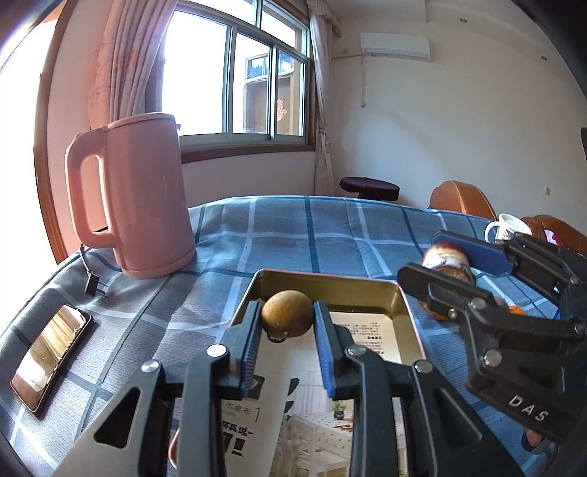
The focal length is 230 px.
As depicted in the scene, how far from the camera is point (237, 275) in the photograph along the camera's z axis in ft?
0.952

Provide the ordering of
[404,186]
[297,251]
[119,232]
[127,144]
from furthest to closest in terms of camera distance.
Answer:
[404,186] → [297,251] → [119,232] → [127,144]

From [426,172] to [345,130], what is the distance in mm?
1016

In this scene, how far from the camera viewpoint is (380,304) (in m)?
0.224

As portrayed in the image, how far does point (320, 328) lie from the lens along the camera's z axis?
0.311 ft

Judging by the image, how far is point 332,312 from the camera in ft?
0.763

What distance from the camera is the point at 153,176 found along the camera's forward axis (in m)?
0.249

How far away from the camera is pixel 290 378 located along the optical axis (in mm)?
163

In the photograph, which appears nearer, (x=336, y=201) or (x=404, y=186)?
(x=336, y=201)

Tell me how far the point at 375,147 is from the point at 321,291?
8.063 feet

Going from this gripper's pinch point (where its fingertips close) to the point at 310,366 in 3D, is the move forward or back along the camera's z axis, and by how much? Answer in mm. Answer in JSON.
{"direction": "forward", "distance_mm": 44}

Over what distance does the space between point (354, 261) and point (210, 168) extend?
1.119m

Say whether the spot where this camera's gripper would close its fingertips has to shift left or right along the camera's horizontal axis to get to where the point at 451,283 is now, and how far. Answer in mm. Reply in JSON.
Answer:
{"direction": "right", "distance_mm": 74}

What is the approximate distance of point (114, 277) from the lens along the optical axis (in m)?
0.269

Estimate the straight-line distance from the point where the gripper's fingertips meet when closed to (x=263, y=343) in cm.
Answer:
8.4

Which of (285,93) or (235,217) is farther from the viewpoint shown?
(285,93)

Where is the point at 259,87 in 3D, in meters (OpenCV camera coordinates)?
(-0.213, -1.297, 1.423)

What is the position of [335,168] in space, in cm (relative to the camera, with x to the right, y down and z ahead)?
(57.4, -97.7, 248.3)

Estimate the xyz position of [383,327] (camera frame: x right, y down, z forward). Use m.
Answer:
(0.101, 0.080, 0.210)

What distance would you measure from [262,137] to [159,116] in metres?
1.557

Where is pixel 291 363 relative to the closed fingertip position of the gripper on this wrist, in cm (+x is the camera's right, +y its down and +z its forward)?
(0.4, 6.2, 4.6)

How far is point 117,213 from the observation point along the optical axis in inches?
9.33

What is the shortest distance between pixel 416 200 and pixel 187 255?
249.9cm

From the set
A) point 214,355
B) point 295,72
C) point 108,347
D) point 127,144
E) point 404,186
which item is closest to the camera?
point 214,355

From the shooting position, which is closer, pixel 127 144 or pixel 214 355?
pixel 214 355

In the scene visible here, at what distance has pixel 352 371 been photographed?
71 mm

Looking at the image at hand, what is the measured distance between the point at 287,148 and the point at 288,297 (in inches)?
75.62
